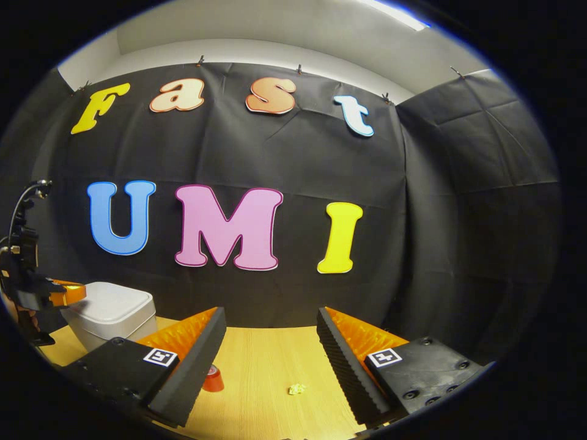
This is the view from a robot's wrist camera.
Q1. Give me the direct distance from the spot at pixel (230, 82) to the spot at pixel (395, 196).
(A) 62cm
(B) 41cm
(C) 93cm
(D) 140cm
A1. C

Q2. From the spot at pixel (301, 288), how far is the spot at pixel (365, 135)?
(A) 118cm
(B) 79cm
A2. B

Q3. The spot at pixel (365, 135) or the spot at pixel (235, 92): which one is farther away from the camera?
(A) the spot at pixel (365, 135)
(B) the spot at pixel (235, 92)
A3. A

Q4. The spot at pixel (230, 82) and the spot at pixel (143, 197): which one is nearer to the camera?
(A) the spot at pixel (143, 197)
(B) the spot at pixel (230, 82)
A4. A

Q5. If I'm looking through this camera, how far away is the spot at pixel (301, 288)?
(A) 70cm
(B) 116cm
A5. A

Q6. Does the spot at pixel (277, 107) appear deeper in the image than the spot at pixel (395, 196)?
(A) No
(B) Yes
A6. A

